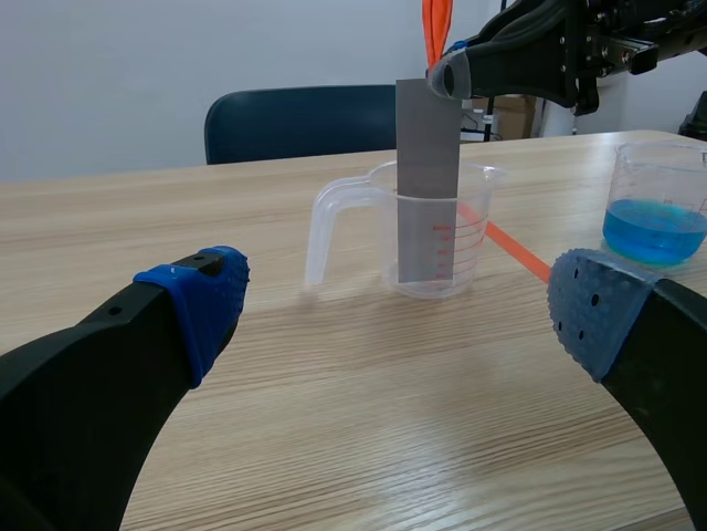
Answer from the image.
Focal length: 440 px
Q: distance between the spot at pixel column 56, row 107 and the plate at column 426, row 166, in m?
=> ~0.837 meters.
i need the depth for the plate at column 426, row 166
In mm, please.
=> ~292 millimeters.
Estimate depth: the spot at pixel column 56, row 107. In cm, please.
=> ~81.0 centimeters.
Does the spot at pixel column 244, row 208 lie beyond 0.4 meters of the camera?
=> Yep.
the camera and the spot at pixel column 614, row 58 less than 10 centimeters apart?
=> Nope.
